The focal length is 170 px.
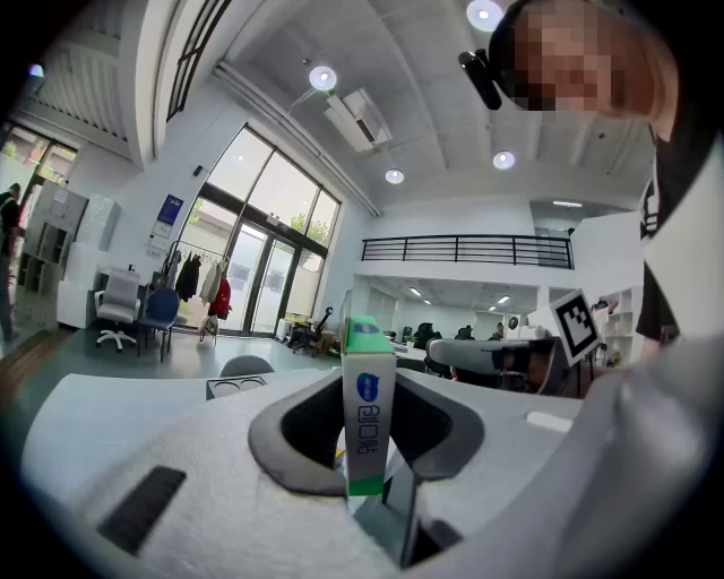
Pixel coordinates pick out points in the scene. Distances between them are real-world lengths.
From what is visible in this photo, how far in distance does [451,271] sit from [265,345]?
4901mm

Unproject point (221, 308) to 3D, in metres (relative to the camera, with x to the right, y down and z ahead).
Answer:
(-2.412, 0.397, 2.428)

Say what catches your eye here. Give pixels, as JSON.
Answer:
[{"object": "bandage box", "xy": [368, 407]}]

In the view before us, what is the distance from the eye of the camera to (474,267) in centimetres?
402.3

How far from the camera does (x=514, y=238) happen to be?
359.1 centimetres

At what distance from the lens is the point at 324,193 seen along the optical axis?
4.80 m

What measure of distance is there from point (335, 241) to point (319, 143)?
2.73m

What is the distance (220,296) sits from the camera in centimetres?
240.7

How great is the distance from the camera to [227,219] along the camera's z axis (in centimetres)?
276.3

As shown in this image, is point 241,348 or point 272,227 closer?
point 241,348

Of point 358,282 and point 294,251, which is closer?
point 294,251

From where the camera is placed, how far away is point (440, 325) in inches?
255.82

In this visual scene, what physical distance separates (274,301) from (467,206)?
604.9 centimetres

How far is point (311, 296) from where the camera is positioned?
4.73 metres

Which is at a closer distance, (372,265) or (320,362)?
(320,362)

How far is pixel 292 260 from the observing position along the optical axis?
417.0 centimetres

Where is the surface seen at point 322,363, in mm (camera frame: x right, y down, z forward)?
(-809, 1633, 3309)

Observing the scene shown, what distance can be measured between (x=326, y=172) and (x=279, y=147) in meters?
1.42
